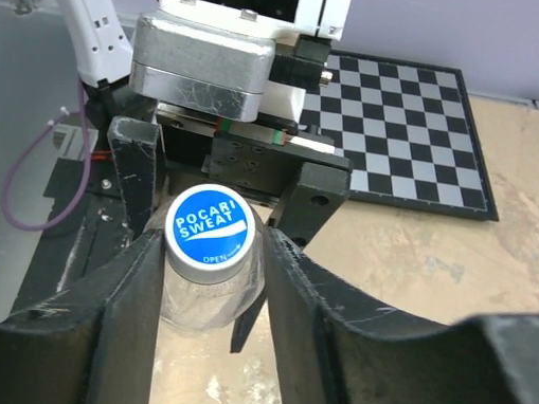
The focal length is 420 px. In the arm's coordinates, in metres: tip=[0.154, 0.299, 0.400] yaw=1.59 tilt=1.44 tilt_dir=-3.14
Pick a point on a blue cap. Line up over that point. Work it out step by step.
Blue cap: at (211, 227)
Going straight down, the gripper lands at: (214, 237)
Offset right in the image ≈ -0.002 m
Offset up in the image ≈ -0.006 m (measured parallel to the ground, though from here the point appears above the landing spot)
Image right, in the arm's axes = (cos(yaw), sin(yaw)) = (cos(1.59), sin(1.59)) = (-0.019, 1.000)
Image up, in the arm's axes = (-sin(yaw), cos(yaw)) = (-1.000, -0.019)
Move = offset right × image right + offset up × image up = -0.002 × (-0.019, 1.000) + (-0.006) × (-1.000, -0.019) = (0.006, -0.002) m
Goal = tip + move = (0.154, 0.299) + (0.006, -0.002) = (0.160, 0.297) m
Length of the move = √(0.006² + (-0.002)²) = 0.006 m
Lined up before the move (within 0.02 m)? 0.006 < 0.02, so yes
